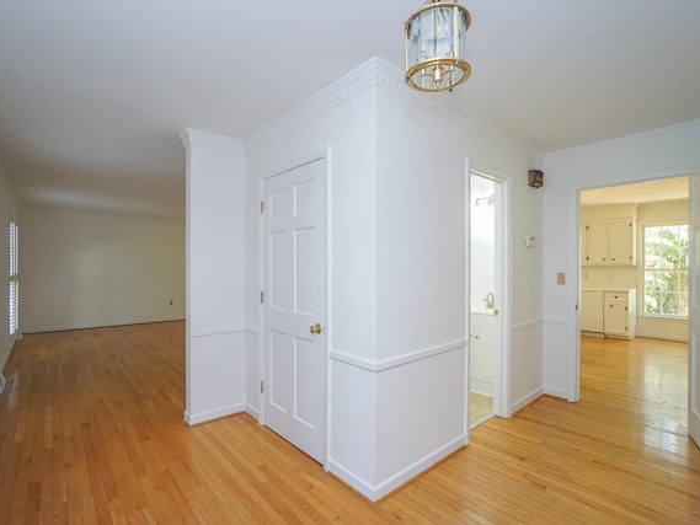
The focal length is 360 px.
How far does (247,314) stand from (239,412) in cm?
92

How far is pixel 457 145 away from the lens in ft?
8.83

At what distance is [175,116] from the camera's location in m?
2.85

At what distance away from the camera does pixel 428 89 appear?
47.5 inches

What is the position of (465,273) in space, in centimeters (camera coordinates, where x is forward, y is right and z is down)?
(277, 88, 9)

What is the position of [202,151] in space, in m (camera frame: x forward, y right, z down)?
(3.21, -1.31, -0.98)

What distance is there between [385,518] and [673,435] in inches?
102

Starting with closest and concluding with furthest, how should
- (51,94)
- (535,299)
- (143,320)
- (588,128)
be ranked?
(51,94)
(588,128)
(535,299)
(143,320)

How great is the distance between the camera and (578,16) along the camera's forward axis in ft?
5.54

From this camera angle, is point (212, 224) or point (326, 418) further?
point (212, 224)

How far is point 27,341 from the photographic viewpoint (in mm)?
6648

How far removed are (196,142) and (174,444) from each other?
2.48 metres

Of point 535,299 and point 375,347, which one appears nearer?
point 375,347

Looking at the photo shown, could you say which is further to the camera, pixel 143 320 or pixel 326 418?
pixel 143 320

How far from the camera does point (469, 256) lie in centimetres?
281

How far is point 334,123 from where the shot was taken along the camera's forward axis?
2.39m

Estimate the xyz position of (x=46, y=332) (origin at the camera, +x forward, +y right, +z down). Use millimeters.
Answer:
(7367, -6171, 1426)

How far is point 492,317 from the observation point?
144 inches

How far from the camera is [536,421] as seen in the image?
3210 millimetres

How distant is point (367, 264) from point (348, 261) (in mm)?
175

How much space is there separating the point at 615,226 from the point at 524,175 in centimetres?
488

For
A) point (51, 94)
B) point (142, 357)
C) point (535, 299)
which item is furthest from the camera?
point (142, 357)

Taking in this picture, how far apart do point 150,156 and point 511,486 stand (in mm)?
4439
